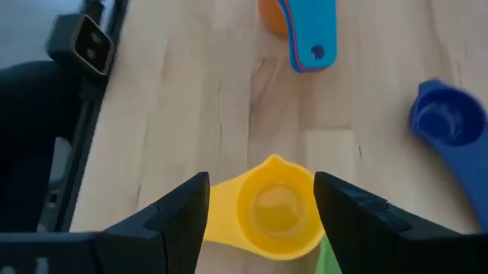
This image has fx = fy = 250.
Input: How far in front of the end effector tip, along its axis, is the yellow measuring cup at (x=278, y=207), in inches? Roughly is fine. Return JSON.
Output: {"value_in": 3}
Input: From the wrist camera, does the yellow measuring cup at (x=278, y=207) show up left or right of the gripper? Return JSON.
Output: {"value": "right"}
